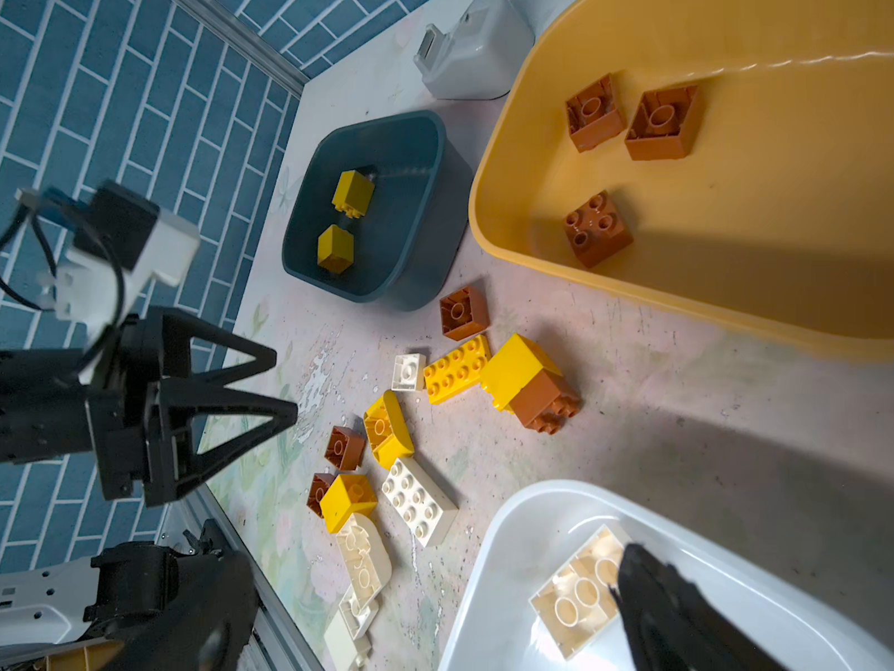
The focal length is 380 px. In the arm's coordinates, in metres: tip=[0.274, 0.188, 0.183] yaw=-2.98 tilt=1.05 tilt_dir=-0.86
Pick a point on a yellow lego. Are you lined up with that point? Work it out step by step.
Yellow lego: at (450, 376)
Going straight down, the gripper lands at: (622, 532)
Gap right in the image ≈ -0.114 m
Gap up in the image ≈ 0.107 m
Image right, in the arm's axes = (cos(yaw), sin(yaw)) = (cos(-2.98), sin(-2.98)) = (-0.987, -0.161)
Image up, in the arm's axes = (-sin(yaw), cos(yaw)) = (0.161, -0.987)
Move = gap right * image right + gap up * image up = -0.114 * (-0.987, -0.161) + 0.107 * (0.161, -0.987) = (0.130, -0.087) m
Goal = tip + move = (0.274, 0.188) + (0.130, -0.087) = (0.404, 0.101) m
Length of the move = sqrt(0.130^2 + (-0.087)^2) = 0.156 m
Lined up (within 0.02 m)? 0.156 >= 0.02, so no
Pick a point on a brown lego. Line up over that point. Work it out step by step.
Brown lego: at (666, 119)
Going straight down, the gripper lands at: (622, 532)
Gap right in the image ≈ 0.068 m
Gap up in the image ≈ 0.222 m
Image right, in the arm's axes = (cos(yaw), sin(yaw)) = (cos(-2.98), sin(-2.98)) = (-0.987, -0.161)
Image up, in the arm's axes = (-sin(yaw), cos(yaw)) = (0.161, -0.987)
Move = gap right * image right + gap up * image up = 0.068 * (-0.987, -0.161) + 0.222 * (0.161, -0.987) = (-0.031, -0.230) m
Goal = tip + move = (0.274, 0.188) + (-0.031, -0.230) = (0.243, -0.042) m
Length of the move = sqrt((-0.031)^2 + (-0.230)^2) = 0.232 m
Already lined up (within 0.02 m)? 0.232 >= 0.02, so no
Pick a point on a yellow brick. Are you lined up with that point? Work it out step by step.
Yellow brick: at (350, 497)
Going straight down, the gripper lands at: (622, 532)
Gap right in the image ≈ -0.221 m
Gap up in the image ≈ 0.021 m
Image right, in the arm's axes = (cos(yaw), sin(yaw)) = (cos(-2.98), sin(-2.98)) = (-0.987, -0.161)
Image up, in the arm's axes = (-sin(yaw), cos(yaw)) = (0.161, -0.987)
Move = gap right * image right + gap up * image up = -0.221 * (-0.987, -0.161) + 0.021 * (0.161, -0.987) = (0.222, 0.015) m
Goal = tip + move = (0.274, 0.188) + (0.222, 0.015) = (0.496, 0.203) m
Length of the move = sqrt(0.222^2 + 0.015^2) = 0.223 m
Lined up (within 0.02 m)? 0.223 >= 0.02, so no
